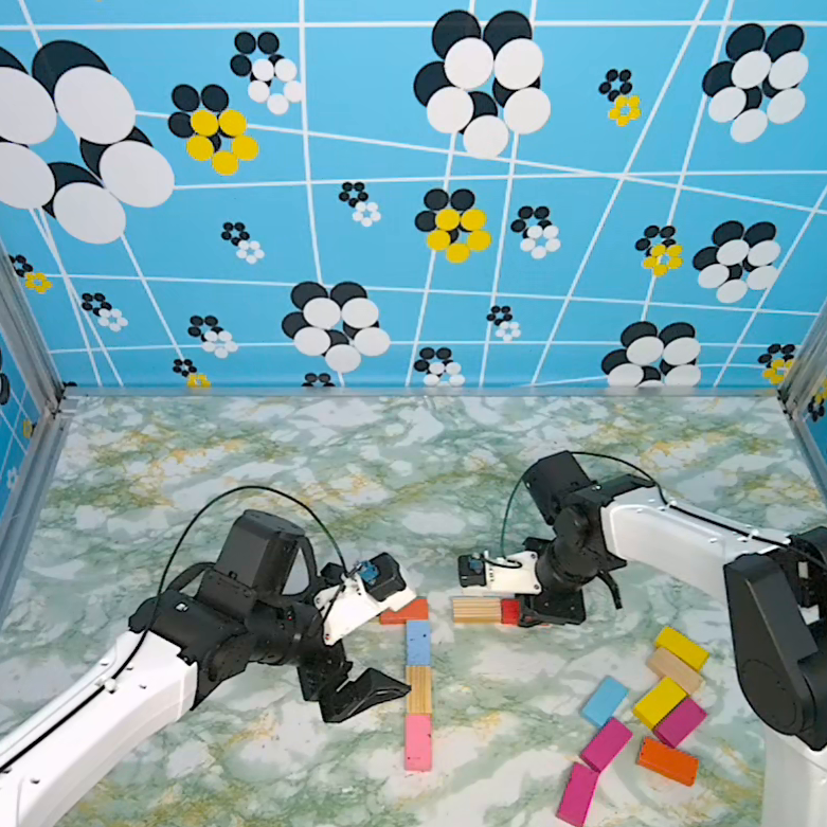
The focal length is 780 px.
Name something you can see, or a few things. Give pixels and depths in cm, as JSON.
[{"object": "pink block", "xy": [417, 730], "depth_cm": 88.5}, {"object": "natural wood block", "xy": [663, 664], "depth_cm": 93.3}, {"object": "orange block", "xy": [651, 753], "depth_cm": 87.9}]
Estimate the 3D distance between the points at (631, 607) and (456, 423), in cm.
37.5
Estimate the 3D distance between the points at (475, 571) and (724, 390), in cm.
63.1
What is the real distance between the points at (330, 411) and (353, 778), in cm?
55.6
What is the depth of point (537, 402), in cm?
122.0
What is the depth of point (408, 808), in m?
0.839
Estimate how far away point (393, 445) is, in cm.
116.5
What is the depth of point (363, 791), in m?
0.851
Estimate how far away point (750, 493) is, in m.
1.102
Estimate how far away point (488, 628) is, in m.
0.974
